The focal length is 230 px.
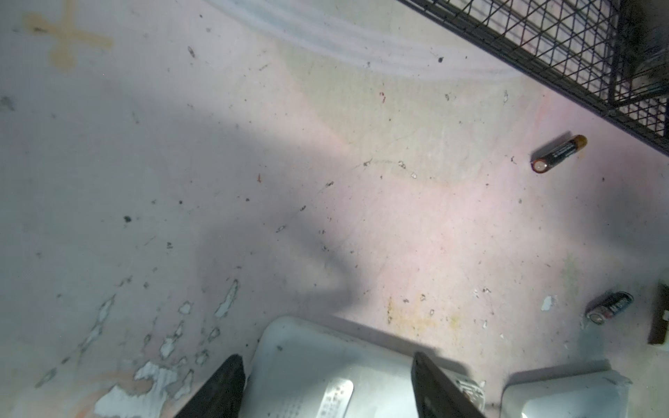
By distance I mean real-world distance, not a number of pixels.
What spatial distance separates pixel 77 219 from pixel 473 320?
0.20 m

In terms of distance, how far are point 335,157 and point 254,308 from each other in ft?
0.25

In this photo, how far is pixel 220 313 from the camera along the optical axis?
0.10 metres

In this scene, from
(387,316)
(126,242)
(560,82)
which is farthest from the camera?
(560,82)

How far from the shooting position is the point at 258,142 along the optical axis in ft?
0.34

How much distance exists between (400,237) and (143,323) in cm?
12.3

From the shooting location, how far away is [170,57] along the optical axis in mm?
93

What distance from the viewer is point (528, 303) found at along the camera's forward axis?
0.16 metres

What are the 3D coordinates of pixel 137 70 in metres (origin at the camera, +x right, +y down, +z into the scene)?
(-0.072, -0.057, 0.090)

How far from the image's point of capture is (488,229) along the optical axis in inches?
5.84

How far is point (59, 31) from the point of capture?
0.08m

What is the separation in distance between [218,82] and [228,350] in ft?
0.35

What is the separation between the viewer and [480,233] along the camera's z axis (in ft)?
0.48

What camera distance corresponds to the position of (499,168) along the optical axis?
15.0 cm

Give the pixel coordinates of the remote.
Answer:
(307,344)

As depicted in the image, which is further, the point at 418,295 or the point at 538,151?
the point at 538,151

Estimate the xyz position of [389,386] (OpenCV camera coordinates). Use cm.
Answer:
(3.0, 6.8, 10.8)

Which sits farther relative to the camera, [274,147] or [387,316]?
[387,316]
